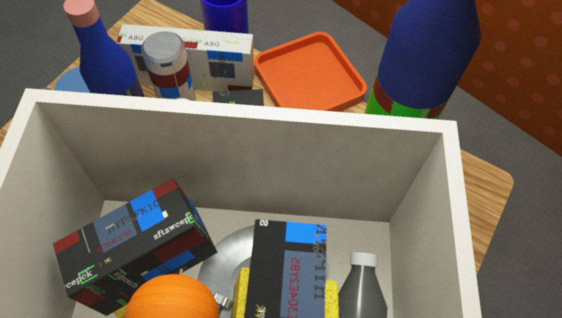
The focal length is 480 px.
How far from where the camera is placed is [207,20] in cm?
69.8

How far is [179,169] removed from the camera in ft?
1.765

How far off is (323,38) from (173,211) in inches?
16.39

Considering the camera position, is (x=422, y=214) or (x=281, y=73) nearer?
(x=422, y=214)

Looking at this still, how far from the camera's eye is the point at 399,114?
21.41 inches

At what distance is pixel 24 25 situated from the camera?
2.559 ft

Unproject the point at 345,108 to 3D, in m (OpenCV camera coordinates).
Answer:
(0.096, -0.074, 0.713)

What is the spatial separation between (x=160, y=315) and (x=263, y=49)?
500 mm

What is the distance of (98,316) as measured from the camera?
0.557 meters

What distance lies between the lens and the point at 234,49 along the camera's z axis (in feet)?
2.125

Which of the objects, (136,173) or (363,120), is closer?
(363,120)

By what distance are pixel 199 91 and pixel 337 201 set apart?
283mm

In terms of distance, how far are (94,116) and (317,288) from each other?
10.27 inches

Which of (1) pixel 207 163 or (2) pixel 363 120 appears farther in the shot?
(1) pixel 207 163

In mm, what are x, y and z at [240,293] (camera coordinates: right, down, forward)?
(-36, 120, 425)

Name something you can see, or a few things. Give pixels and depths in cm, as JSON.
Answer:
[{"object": "tray", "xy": [310, 75], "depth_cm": 74.1}, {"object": "can", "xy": [168, 66], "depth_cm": 58.8}, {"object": "box", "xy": [205, 56], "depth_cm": 65.7}]

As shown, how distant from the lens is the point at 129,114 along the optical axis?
448 millimetres

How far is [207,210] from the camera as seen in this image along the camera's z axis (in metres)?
0.626
